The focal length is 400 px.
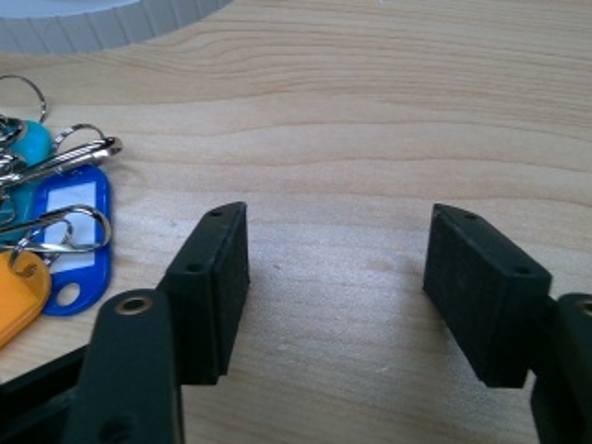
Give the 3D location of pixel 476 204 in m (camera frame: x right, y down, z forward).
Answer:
(0.054, -0.005, 0.119)

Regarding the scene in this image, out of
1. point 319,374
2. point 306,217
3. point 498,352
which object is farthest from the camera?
point 306,217

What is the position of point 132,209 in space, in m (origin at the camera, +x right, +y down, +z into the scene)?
(-0.049, -0.004, 0.120)

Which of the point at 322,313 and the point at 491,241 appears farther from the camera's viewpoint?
the point at 322,313

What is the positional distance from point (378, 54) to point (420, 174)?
0.057 m

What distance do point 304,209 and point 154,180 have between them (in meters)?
0.048

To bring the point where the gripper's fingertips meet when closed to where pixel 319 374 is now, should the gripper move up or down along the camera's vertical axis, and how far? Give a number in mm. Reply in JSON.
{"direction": "down", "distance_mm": 30}

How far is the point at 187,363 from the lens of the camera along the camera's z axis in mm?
71

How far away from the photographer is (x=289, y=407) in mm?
93

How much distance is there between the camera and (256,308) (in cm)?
10.5

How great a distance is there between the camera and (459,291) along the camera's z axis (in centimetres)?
7.9

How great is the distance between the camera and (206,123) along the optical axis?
0.448 feet

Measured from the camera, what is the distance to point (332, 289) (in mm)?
107

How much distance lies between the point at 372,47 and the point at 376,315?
4.15 inches

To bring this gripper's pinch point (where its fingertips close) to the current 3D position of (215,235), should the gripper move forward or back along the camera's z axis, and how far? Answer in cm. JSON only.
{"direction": "back", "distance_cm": 3.3}

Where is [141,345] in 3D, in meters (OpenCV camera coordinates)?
(-0.021, 0.016, 0.054)

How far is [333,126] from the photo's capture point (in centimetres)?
13.5

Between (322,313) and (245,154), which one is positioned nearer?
(322,313)

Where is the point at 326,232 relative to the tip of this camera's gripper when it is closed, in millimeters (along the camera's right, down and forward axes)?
(-2, -4, 3)

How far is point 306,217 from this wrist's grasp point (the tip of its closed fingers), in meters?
0.013

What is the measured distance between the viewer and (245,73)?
0.486 feet

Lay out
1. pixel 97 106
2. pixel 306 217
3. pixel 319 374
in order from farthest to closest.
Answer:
pixel 97 106, pixel 306 217, pixel 319 374

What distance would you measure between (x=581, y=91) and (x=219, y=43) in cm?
13.5

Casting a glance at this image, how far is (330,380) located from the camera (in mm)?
96

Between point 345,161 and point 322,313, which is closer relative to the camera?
point 322,313

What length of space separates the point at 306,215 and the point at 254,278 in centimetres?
2.4

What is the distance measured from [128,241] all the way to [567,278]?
12.2 centimetres
